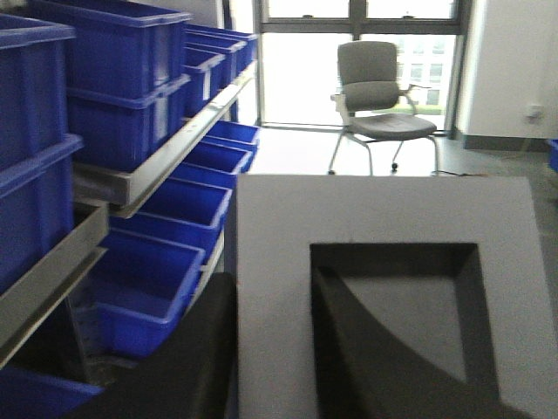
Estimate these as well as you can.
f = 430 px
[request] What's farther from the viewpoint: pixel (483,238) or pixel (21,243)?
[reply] pixel (21,243)
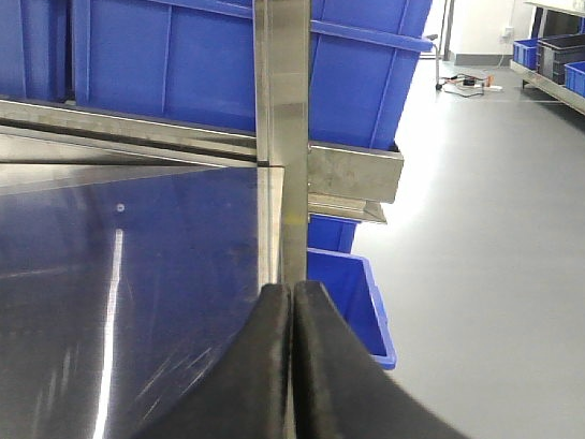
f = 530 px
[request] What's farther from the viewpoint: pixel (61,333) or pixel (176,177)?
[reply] pixel (176,177)
